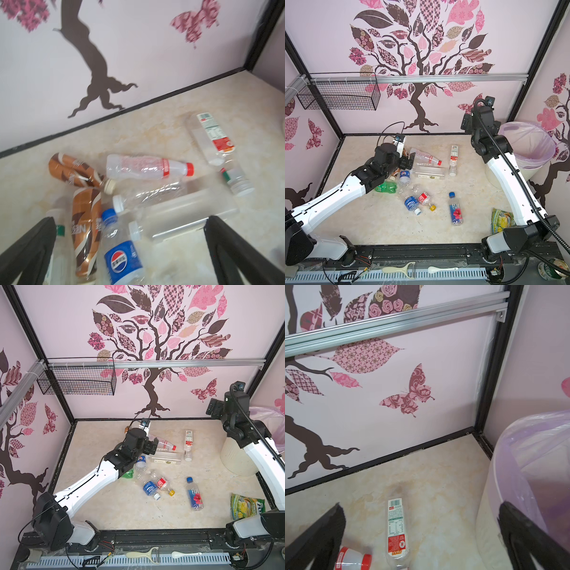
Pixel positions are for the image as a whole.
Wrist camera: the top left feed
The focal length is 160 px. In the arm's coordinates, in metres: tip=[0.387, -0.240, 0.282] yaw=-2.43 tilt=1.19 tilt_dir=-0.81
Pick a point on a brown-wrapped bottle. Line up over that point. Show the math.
Brown-wrapped bottle: at (86, 229)
Where the gripper would land: (142, 264)
Offset right in the picture: about -0.099 m
Offset up in the picture: about 0.049 m
Picture right, in the arm's axes = (cos(yaw), sin(yaw)) = (cos(-2.43), sin(-2.43)) = (-0.757, -0.653)
Picture up, in the arm's axes = (-sin(yaw), cos(yaw)) = (0.653, -0.757)
Move = offset right * picture right + offset up * picture up = -0.099 * (-0.757, -0.653) + 0.049 * (0.653, -0.757) = (0.107, 0.028) m
New position = tip + move = (0.387, -0.240) + (0.107, 0.028) = (0.494, -0.212) m
Distance to move = sqrt(0.107^2 + 0.028^2) = 0.111 m
Lined up before moving (within 0.02 m)? 0.111 >= 0.02, so no
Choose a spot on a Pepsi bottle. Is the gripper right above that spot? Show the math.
Pepsi bottle: at (121, 259)
Where the gripper would land: (142, 264)
Offset right in the picture: about -0.032 m
Offset up in the picture: about 0.007 m
Picture right, in the arm's axes = (cos(yaw), sin(yaw)) = (cos(-2.43), sin(-2.43)) = (-0.757, -0.653)
Picture up, in the arm's axes = (-sin(yaw), cos(yaw)) = (0.653, -0.757)
Move = offset right * picture right + offset up * picture up = -0.032 * (-0.757, -0.653) + 0.007 * (0.653, -0.757) = (0.029, 0.016) m
New position = tip + move = (0.387, -0.240) + (0.029, 0.016) = (0.416, -0.224) m
Distance to move = sqrt(0.029^2 + 0.016^2) = 0.033 m
Lined up (within 0.02 m)? 0.033 >= 0.02, so no
